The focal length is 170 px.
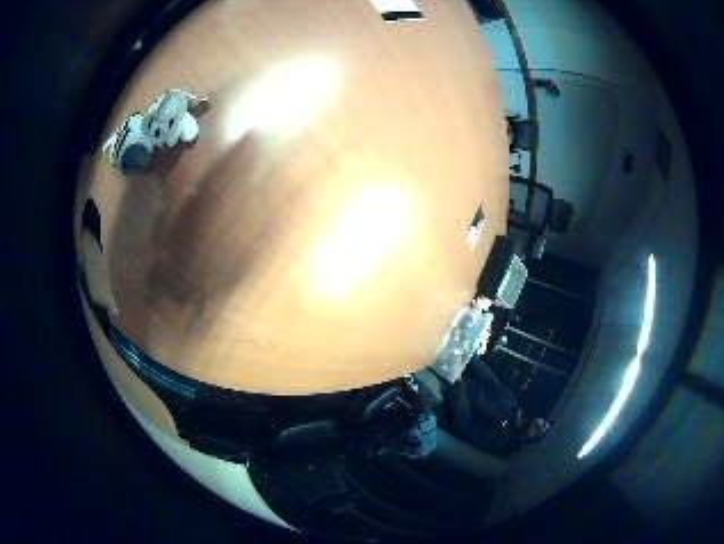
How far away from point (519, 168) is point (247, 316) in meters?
2.00

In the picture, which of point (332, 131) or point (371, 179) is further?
point (371, 179)

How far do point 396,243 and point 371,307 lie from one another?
137mm

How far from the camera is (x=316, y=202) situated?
0.20 meters

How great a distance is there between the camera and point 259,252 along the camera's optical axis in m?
0.18

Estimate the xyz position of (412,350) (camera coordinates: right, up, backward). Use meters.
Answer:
(0.185, -0.314, -0.642)

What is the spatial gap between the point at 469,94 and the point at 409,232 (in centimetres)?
46.7

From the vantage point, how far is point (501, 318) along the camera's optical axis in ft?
3.83

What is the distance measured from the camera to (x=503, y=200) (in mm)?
845

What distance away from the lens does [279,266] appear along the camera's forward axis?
0.670ft

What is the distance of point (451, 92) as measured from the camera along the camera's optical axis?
220 millimetres

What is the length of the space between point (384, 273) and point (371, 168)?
19.2 centimetres

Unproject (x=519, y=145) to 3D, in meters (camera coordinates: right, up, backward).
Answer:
(2.165, 1.621, -1.296)

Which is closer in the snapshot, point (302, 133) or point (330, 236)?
point (302, 133)

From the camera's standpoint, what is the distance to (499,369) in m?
3.38

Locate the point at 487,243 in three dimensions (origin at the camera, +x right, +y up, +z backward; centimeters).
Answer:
(72.4, 13.4, -83.1)

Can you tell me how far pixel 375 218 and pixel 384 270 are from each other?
0.11m

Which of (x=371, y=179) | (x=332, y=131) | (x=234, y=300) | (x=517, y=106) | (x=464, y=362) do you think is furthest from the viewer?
(x=517, y=106)

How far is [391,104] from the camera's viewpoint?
6.92 inches

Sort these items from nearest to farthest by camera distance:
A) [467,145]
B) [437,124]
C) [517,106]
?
[437,124]
[467,145]
[517,106]

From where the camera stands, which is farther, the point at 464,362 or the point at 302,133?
the point at 464,362

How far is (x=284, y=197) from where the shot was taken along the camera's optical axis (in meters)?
0.17

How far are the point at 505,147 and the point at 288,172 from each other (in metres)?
1.16
